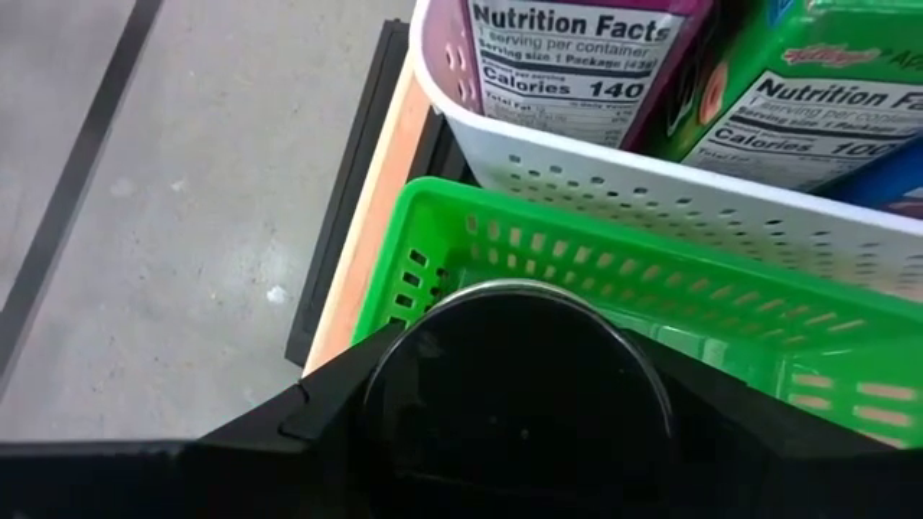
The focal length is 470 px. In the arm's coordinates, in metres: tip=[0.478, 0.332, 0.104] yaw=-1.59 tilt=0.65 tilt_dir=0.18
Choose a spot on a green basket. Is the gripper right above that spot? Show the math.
Green basket: at (750, 309)
Where the gripper would land: (508, 345)
Gap right in the picture ≈ 0.072 m
Gap up in the picture ≈ 0.014 m
Picture right, in the arm's axes = (cos(yaw), sin(yaw)) = (cos(-1.59), sin(-1.59)) = (-0.019, -1.000)
Picture up, in the arm's axes = (-sin(yaw), cos(yaw)) = (1.000, -0.019)
Move = gap right × picture right + gap up × picture up = 0.072 × (-0.019, -1.000) + 0.014 × (1.000, -0.019) = (0.013, -0.072) m
Goal = tip + move = (0.478, 0.332) + (0.013, -0.072) = (0.491, 0.260) m
Distance to move = √(0.013² + (-0.072)²) = 0.073 m
Lined up (within 0.02 m)? 0.073 ≥ 0.02, so no
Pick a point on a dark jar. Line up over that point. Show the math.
Dark jar: at (515, 381)
Where the gripper would land: (508, 345)
Gap right in the picture ≈ 0.003 m
Gap up in the picture ≈ -0.010 m
Picture right, in the arm's axes = (cos(yaw), sin(yaw)) = (cos(-1.59), sin(-1.59)) = (-0.019, -1.000)
Picture up, in the arm's axes = (-sin(yaw), cos(yaw)) = (1.000, -0.019)
Move = gap right × picture right + gap up × picture up = 0.003 × (-0.019, -1.000) + (-0.010) × (1.000, -0.019) = (-0.010, -0.003) m
Goal = tip + move = (0.478, 0.332) + (-0.010, -0.003) = (0.468, 0.329) m
Distance to move = √((-0.010)² + (-0.003)²) = 0.010 m
Lined up already (within 0.02 m)? 0.010 < 0.02, so yes
